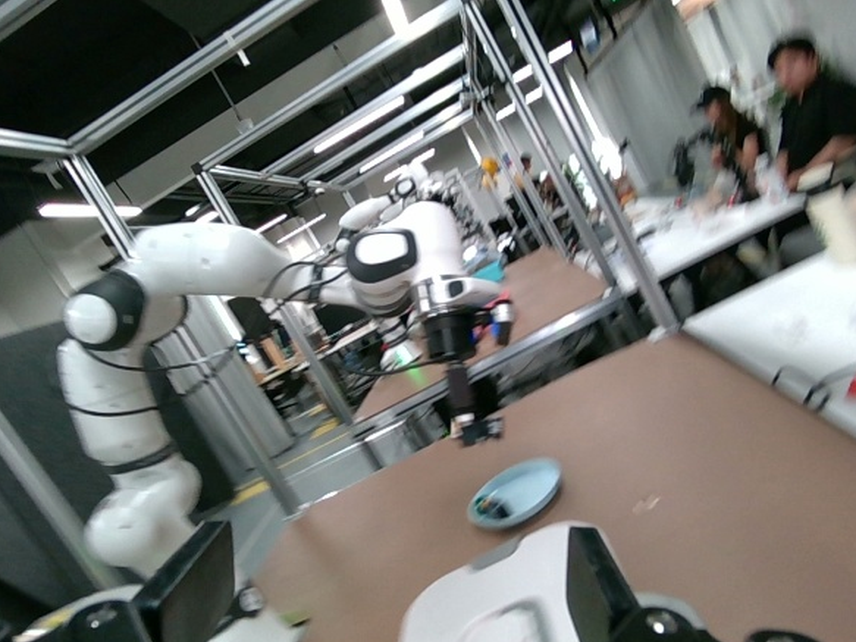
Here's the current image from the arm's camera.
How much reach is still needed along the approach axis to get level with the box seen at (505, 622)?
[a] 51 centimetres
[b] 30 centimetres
b
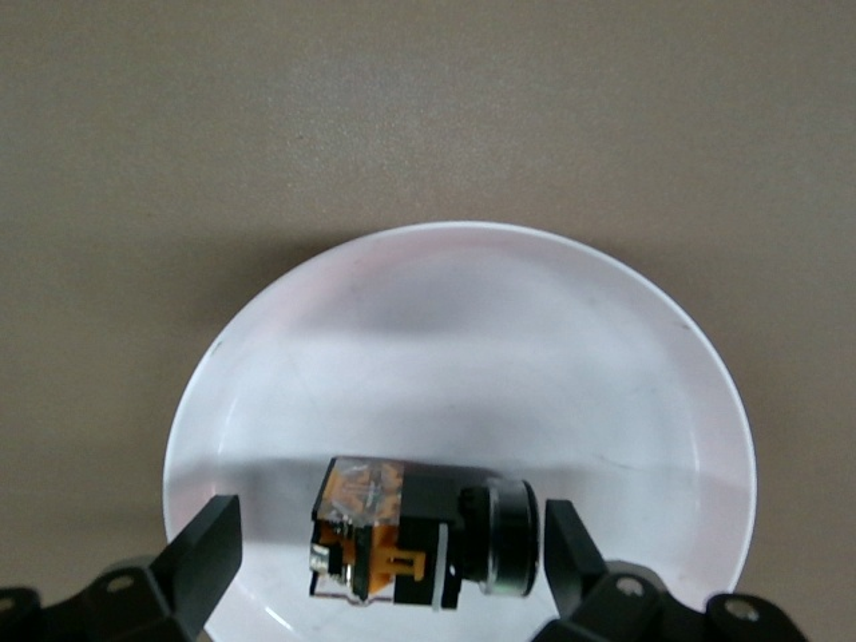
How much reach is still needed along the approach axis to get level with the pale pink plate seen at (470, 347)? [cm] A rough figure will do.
1 centimetre.
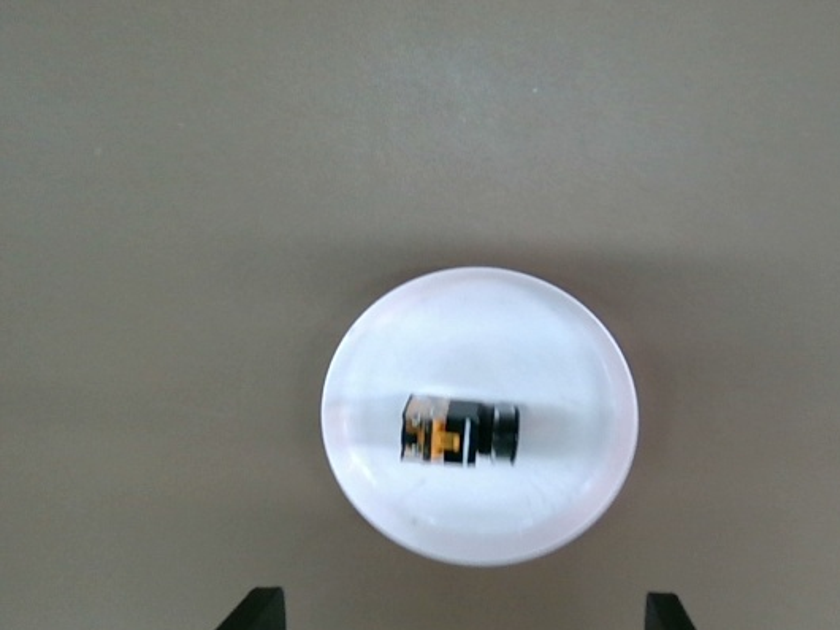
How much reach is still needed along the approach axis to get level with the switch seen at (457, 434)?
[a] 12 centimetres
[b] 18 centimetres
b
